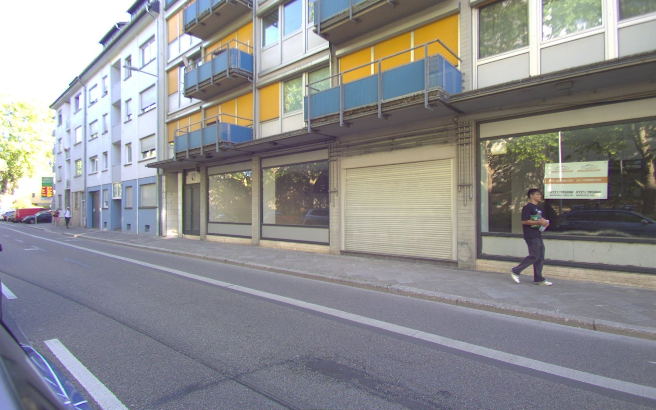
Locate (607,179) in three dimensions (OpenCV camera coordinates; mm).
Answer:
(5281, -439, 6326)

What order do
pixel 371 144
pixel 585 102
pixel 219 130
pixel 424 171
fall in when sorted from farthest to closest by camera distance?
1. pixel 219 130
2. pixel 371 144
3. pixel 424 171
4. pixel 585 102

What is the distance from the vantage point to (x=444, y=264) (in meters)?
8.31

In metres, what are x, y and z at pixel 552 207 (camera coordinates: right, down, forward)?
(12.04, 0.18, 17.83)

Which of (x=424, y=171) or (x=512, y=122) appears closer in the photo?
(x=512, y=122)

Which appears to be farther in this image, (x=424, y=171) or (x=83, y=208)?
(x=83, y=208)

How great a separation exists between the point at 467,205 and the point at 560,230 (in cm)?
184

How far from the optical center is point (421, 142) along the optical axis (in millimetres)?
8601

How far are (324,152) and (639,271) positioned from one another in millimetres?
7890

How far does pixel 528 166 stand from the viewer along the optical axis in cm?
1193

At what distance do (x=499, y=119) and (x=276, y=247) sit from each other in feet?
26.8

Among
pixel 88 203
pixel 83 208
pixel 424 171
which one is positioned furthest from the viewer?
pixel 83 208

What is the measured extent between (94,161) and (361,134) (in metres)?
27.9

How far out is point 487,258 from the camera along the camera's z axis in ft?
25.2

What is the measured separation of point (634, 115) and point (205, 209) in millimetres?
14773

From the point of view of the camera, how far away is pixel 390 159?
935 centimetres

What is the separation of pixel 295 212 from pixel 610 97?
15.6 metres

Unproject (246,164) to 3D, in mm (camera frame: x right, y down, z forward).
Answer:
(-3079, -1533, 13758)

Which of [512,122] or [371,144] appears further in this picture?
[371,144]

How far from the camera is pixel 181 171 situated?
1729cm

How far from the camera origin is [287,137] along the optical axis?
10.5m

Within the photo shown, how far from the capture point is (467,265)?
786 centimetres

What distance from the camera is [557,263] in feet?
22.2
